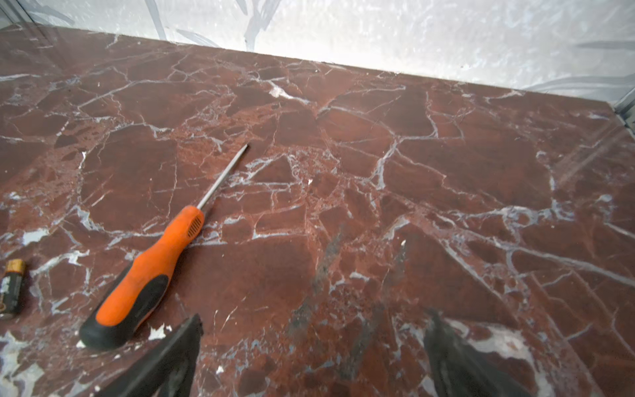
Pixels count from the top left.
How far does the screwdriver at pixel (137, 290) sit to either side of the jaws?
Probably 11.4 cm to the left.
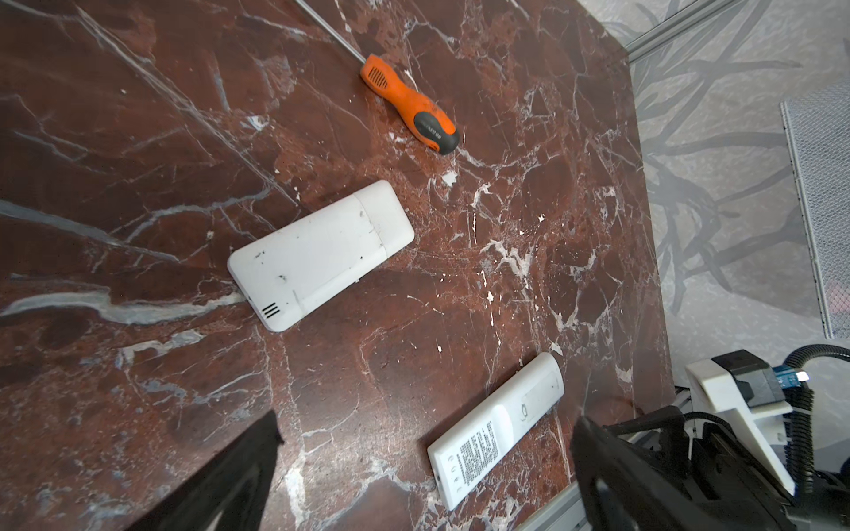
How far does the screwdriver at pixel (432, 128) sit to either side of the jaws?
Probably 1.2 cm to the right.
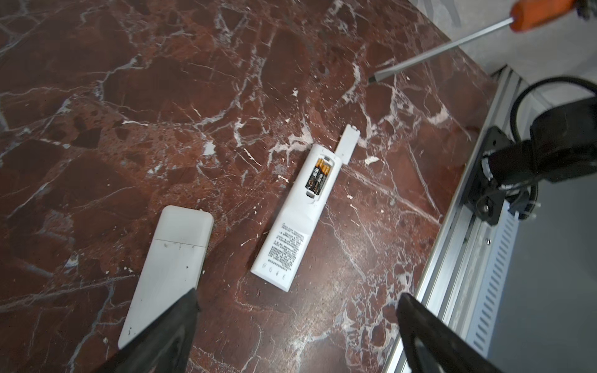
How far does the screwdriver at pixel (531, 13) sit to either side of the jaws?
Probably 15.6 cm to the right.
